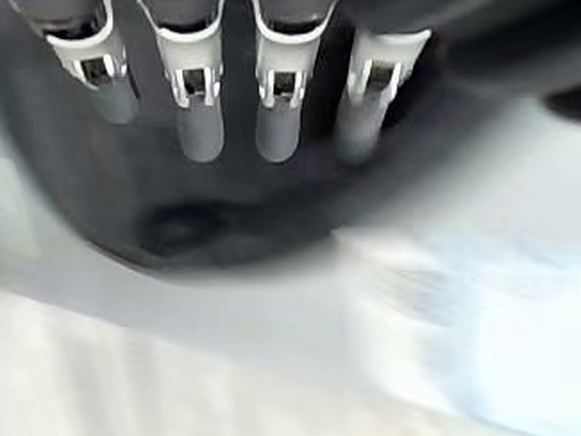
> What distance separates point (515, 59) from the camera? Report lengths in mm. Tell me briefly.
Somewhere near 68 mm.
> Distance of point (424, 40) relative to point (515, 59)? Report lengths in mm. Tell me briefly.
About 75 mm apart.
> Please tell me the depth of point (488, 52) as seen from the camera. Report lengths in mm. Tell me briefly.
Looks like 71 mm.
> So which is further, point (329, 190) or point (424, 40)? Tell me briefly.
Point (329, 190), by depth.
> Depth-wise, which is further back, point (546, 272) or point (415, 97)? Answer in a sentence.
Point (415, 97) lies farther out.
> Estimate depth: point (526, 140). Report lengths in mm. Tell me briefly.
About 120 mm from the camera.
